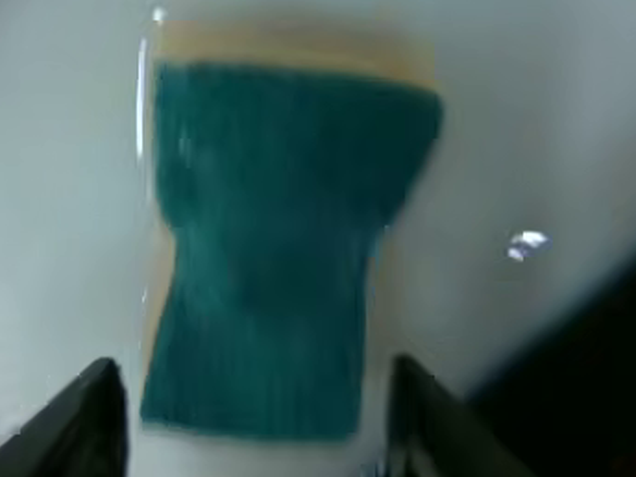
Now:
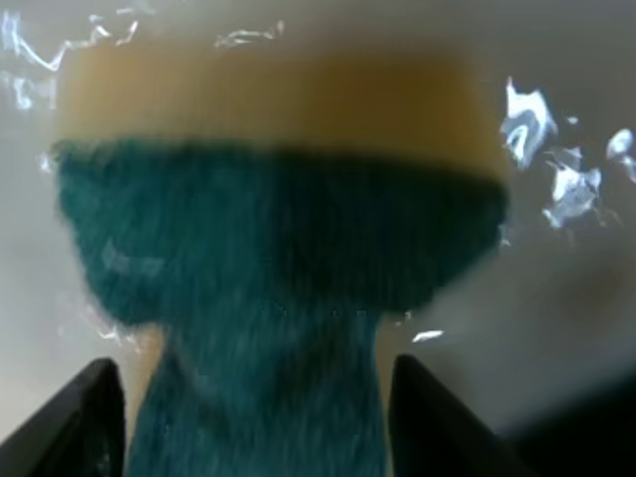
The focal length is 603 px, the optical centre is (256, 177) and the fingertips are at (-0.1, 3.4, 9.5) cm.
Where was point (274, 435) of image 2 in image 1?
[280, 334]
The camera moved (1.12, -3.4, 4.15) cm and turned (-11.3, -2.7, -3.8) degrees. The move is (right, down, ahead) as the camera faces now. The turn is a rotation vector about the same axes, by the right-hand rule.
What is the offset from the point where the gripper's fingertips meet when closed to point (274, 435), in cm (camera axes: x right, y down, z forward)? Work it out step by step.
Match in image 1: (280, 334)
Lens distortion: small
Without the rotation = (280, 334) rotated by (11.3, 2.7, 3.8) degrees = (301, 214)
Disparity in y = 214 - 435 = -221 px
Pixels from centre = 214 - 177 = 37 px
Depth = (focal length * move down - pixels from centre * move ahead) / disparity = (603 * (-3.4) - 37 * 4.15) / (-221) = (-2050.2 - 153.55) / (-221) = -2203.75 / (-221) = 10.0 cm
Right of the camera = (x - centre x) * depth / focal length = (274 - 256) * 10.0 / 603 = 0.3 cm
Down from the camera = (y - centre y) * depth / focal length = (435 - 177) * 10.0 / 603 = 4.3 cm
From the fingertips = (right, down, depth) - fingertips = (0.3, 4.3, 10.0) - (-0.1, 3.4, 9.5) = (0.4, 0.9, 0.5) cm
Between the fingers? maybe
